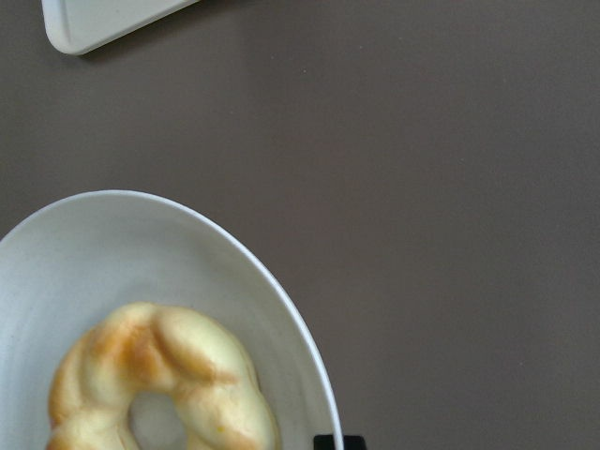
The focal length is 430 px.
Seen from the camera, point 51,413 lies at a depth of 190 mm.
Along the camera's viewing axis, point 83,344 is 192 mm out.
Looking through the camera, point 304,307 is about 302 mm away.
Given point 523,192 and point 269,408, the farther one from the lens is point 523,192.
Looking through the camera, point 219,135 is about 328 mm away.
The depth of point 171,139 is 343 mm.
